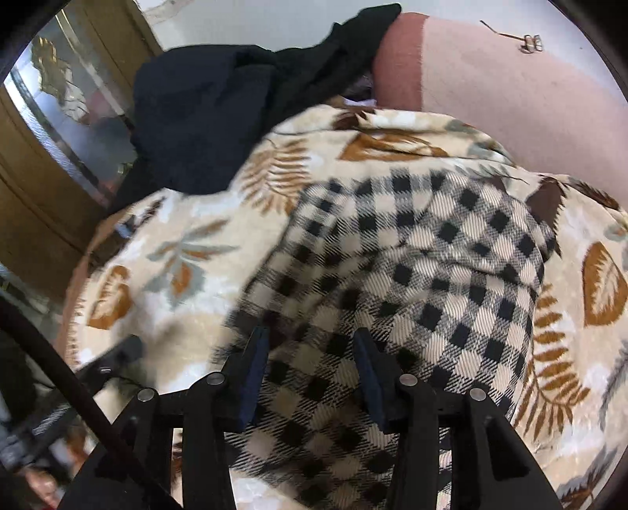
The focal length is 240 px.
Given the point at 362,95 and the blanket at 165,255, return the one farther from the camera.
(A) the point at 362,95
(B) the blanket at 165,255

A

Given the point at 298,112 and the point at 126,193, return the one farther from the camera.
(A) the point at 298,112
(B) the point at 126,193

B

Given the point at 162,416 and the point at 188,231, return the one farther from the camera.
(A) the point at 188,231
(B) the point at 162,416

A

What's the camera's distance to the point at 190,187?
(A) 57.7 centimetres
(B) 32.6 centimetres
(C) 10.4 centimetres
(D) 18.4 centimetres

B

